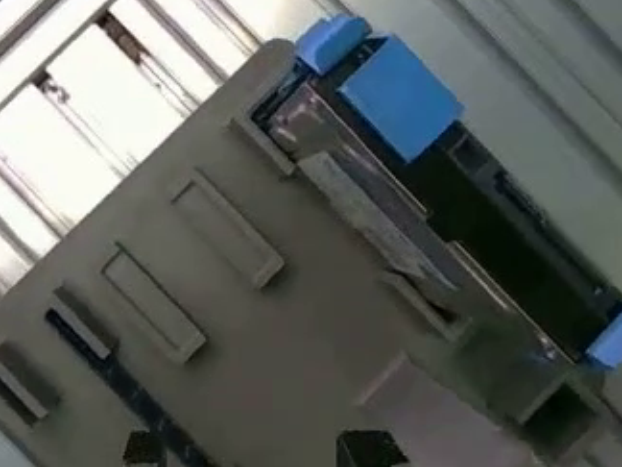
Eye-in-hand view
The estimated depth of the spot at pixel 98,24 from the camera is 333 mm.
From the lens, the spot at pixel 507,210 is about 201 mm away.
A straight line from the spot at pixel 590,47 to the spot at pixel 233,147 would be 173 mm long.
